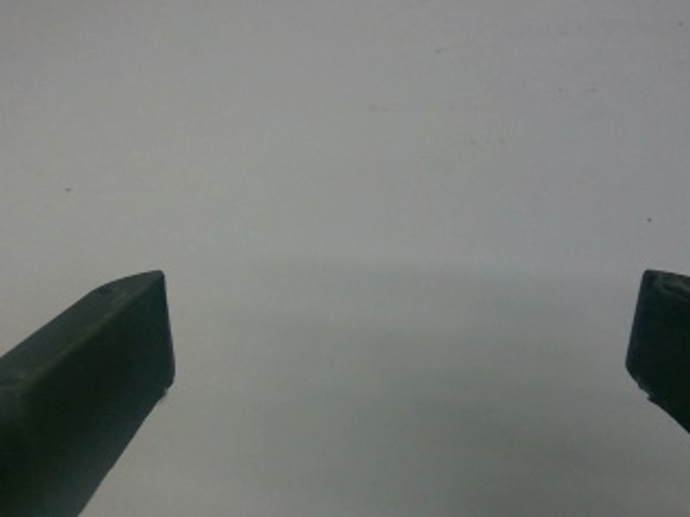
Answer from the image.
I'm wondering how far point 375,429 is from point 671,461.
1: 4.8 centimetres
2: 8.6 centimetres
=> 2
Camera distance of point 167,74?
1: 6.5 centimetres
2: 27.9 centimetres
3: 13.5 centimetres
=> 2
What depth would a depth sensor at the camera report for point 254,353?
1: 17.2 centimetres
2: 61.6 centimetres
3: 32.6 centimetres
4: 9.1 centimetres
=> 1
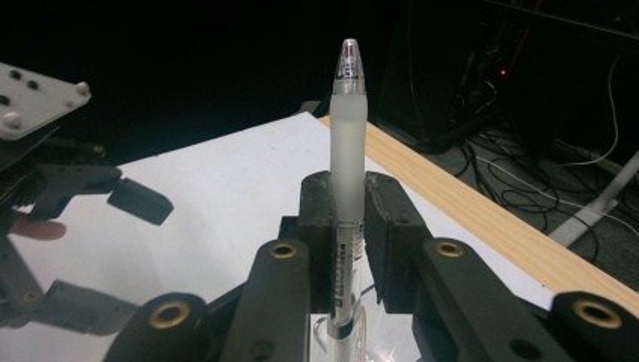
I'm wondering how far point 416,56 is from point 481,127.
1: 31.8 centimetres
2: 64.1 centimetres
=> 2
Camera distance of point 481,127?
1: 34.2 centimetres
2: 102.6 centimetres
3: 177.9 centimetres
4: 59.2 centimetres
=> 3
What depth would a depth sensor at the camera report for point 594,162?
1: 712.4 centimetres
2: 264.2 centimetres
3: 160.9 centimetres
4: 433.8 centimetres
=> 3
